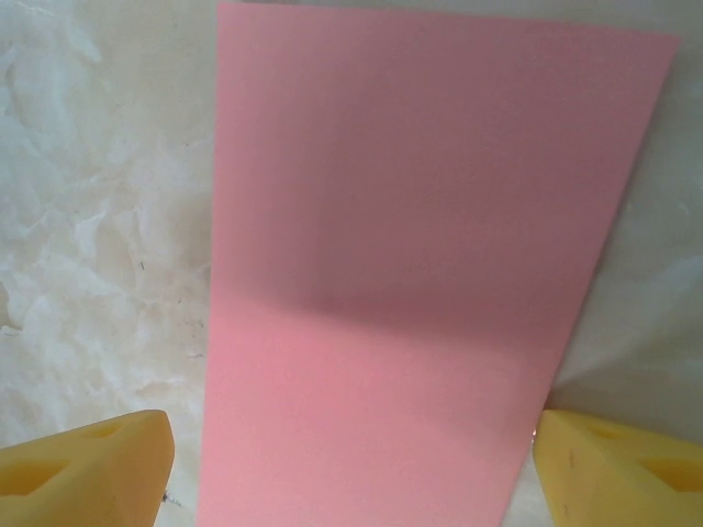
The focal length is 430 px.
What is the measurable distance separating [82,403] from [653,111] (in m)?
0.22

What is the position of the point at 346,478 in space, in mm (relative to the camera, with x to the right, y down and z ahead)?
(-2, 60, 124)

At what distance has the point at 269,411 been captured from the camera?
13.2cm

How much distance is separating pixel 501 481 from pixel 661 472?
0.04 metres

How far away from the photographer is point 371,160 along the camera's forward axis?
100mm

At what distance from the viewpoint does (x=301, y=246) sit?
113 millimetres

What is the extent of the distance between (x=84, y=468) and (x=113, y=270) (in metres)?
0.10

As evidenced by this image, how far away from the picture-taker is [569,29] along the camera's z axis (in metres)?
0.08

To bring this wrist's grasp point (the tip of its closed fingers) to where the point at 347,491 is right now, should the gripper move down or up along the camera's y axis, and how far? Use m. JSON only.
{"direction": "down", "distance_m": 0.029}

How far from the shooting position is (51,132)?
0.15 m

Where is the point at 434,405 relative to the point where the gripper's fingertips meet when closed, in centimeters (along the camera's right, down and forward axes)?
(2.0, -0.2, 1.2)

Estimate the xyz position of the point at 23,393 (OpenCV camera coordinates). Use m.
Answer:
(-0.158, 0.060, 0.205)

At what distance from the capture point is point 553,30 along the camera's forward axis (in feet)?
0.26

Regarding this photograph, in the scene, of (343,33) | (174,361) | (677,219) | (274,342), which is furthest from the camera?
(174,361)

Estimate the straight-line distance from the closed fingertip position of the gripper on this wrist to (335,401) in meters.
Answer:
0.03

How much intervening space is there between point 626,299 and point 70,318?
189 mm

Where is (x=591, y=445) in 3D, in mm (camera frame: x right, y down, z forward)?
(41, 30, 73)

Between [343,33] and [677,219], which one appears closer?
[677,219]

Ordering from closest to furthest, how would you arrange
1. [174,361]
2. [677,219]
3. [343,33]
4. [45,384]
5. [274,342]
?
[677,219] < [343,33] < [274,342] < [174,361] < [45,384]

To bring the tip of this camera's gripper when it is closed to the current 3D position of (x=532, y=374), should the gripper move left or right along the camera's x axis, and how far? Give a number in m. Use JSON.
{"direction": "right", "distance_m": 0.039}

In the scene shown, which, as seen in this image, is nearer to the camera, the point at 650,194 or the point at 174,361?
the point at 650,194

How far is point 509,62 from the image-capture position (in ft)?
0.27

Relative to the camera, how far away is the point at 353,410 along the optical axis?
0.12 m

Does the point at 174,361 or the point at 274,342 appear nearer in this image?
the point at 274,342

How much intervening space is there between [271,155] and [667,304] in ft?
0.30

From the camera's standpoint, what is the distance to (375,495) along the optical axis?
4.73 inches

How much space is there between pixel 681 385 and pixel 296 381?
90mm
